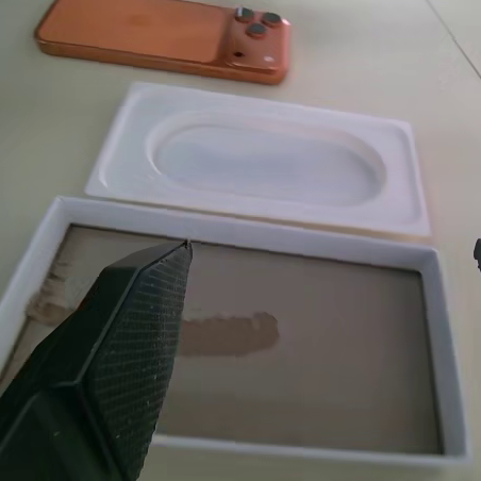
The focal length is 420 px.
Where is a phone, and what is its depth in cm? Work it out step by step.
Pixel: (210, 49)
Endpoints: (44, 16), (288, 50)
Size in pixels = √((288 - 44)² + (50 - 16)²) = 246 px
True size ≈ 16.9 cm
Distance from the camera = focal length · true size / size in pixels = 420 · 16.9 / 246 = 28.9 cm
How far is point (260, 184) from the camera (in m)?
0.236
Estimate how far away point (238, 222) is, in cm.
20.7
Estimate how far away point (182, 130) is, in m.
0.250
